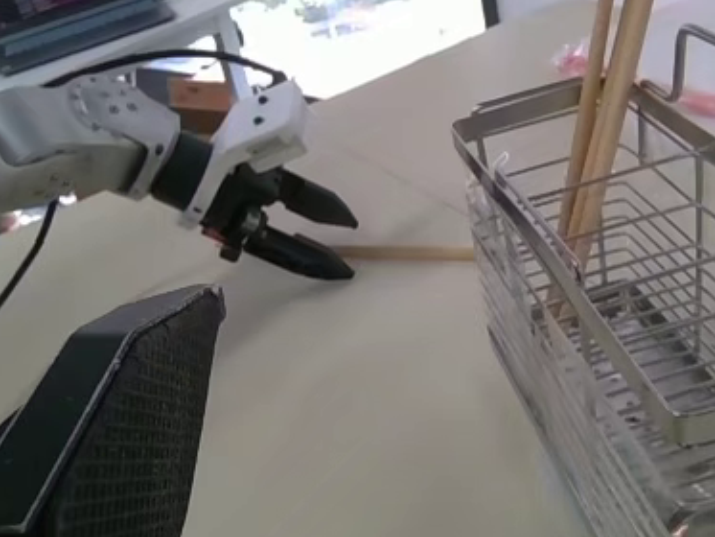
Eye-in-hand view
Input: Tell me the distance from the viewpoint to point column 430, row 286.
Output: ~48.2 cm.
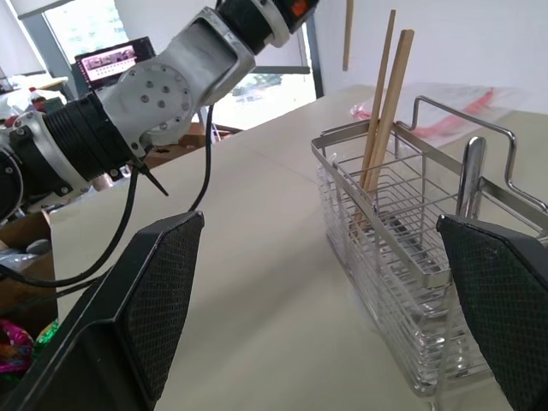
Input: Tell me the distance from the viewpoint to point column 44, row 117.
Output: ~22.4 cm.
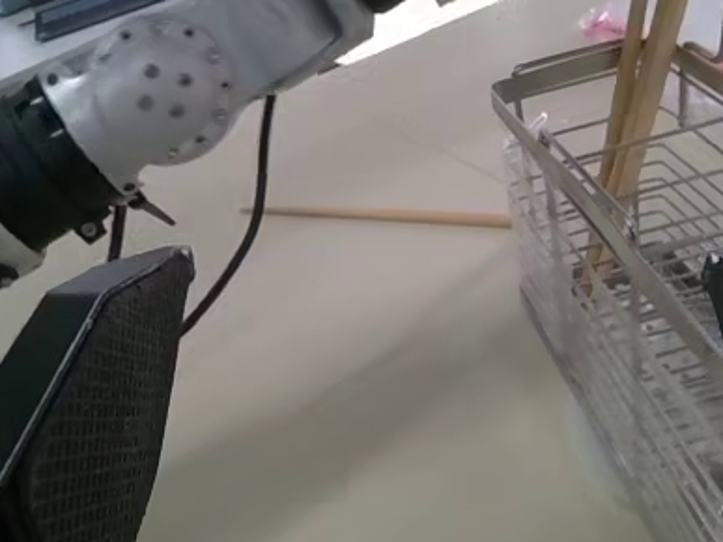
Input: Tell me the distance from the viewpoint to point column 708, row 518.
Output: ~24.0 cm.
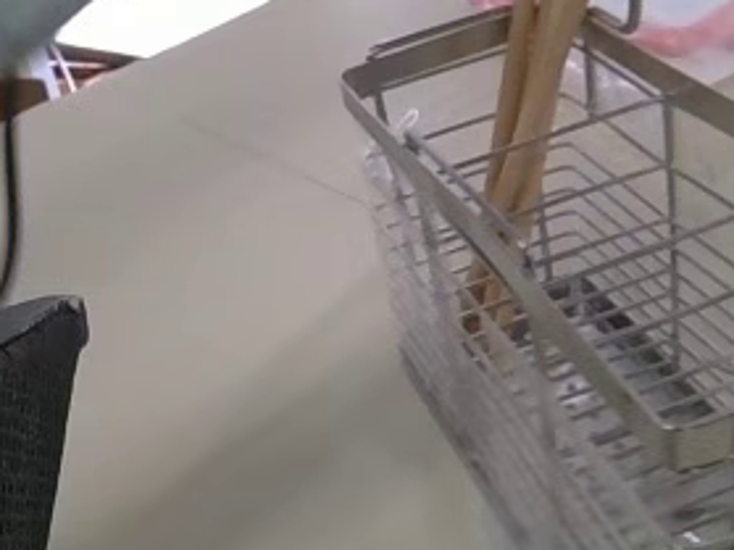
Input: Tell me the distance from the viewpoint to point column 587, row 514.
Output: ~27.0 cm.
